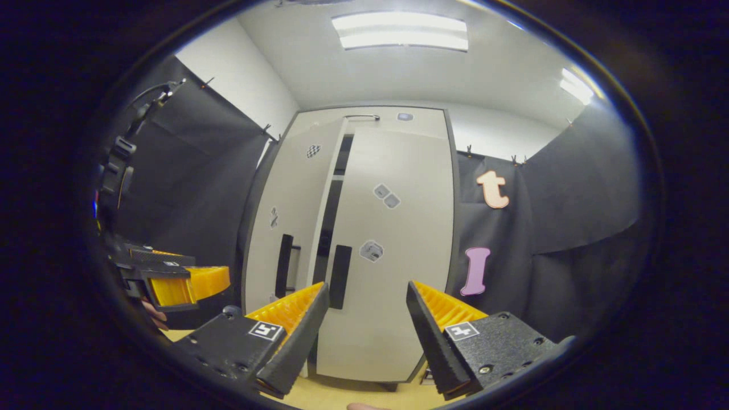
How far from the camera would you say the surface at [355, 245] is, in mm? 342 millimeters.
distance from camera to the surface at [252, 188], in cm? 102.3 centimeters.
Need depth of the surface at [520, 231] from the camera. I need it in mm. 753 millimeters.
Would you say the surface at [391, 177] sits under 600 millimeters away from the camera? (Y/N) Y.
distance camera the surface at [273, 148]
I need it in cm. 111.0 centimeters.
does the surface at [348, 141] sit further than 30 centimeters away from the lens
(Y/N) Y.
